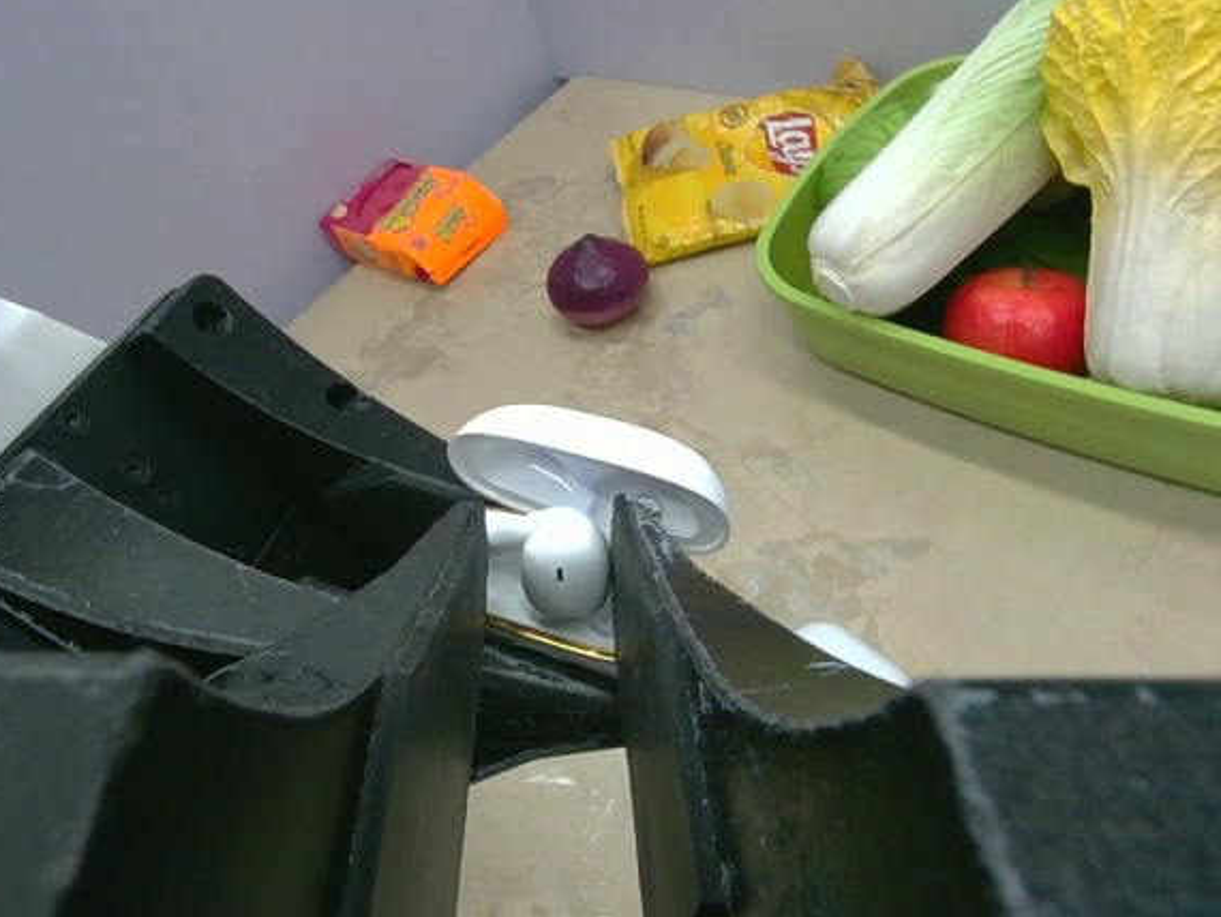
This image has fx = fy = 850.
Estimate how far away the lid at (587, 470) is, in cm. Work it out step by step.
Physical size: about 5.0 cm
Opposite edges: (456, 433), (726, 510)
Size in pixels = sqrt((726 - 456)^2 + (510 - 433)^2) = 281 px
Distance from the camera = focal length * physical size / size in pixels = 850 * 5.0 / 281 = 15.1 cm
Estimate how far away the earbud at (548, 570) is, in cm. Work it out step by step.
Physical size: about 1.9 cm
Opposite edges: (548, 508), (548, 618)
Size in pixels = 618 - 508 = 110 px
Distance from the camera = focal length * physical size / size in pixels = 850 * 1.9 / 110 = 14.7 cm
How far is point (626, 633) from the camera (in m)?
0.113
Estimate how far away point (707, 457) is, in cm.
53.6
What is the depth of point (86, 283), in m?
0.683
